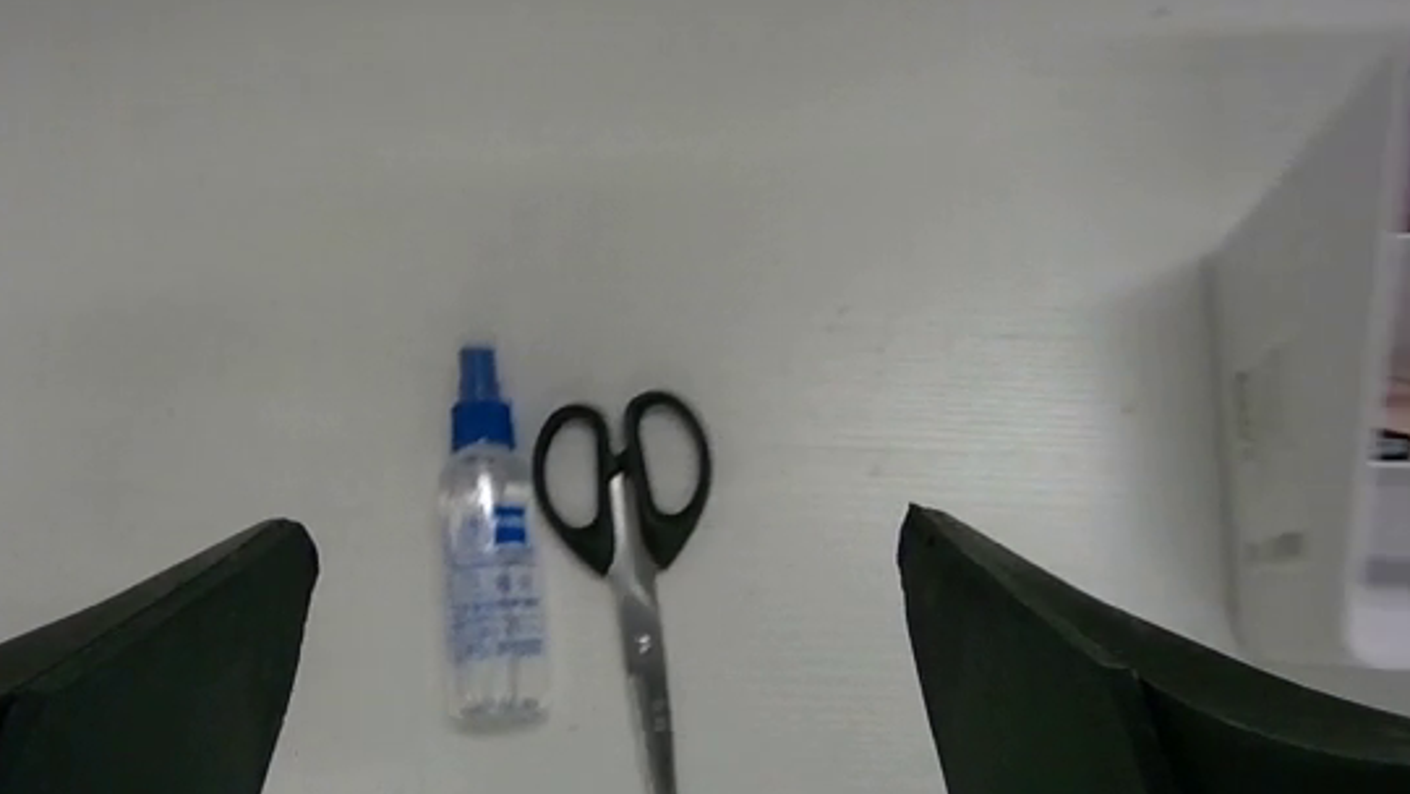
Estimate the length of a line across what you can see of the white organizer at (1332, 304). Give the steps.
True size ≈ 14.1 cm
Edges: (1339, 111), (1339, 662)
Size in pixels = 662 - 111 = 551 px
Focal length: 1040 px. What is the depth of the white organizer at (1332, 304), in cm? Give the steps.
Distance = focal length × true size / size in pixels = 1040 × 14.1 / 551 = 26.6 cm
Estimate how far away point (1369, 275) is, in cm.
24.5
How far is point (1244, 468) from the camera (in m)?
0.32
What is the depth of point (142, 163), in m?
0.43
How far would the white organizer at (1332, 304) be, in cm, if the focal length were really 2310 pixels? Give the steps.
Distance = focal length × true size / size in pixels = 2310 × 14.1 / 551 = 59.1 cm
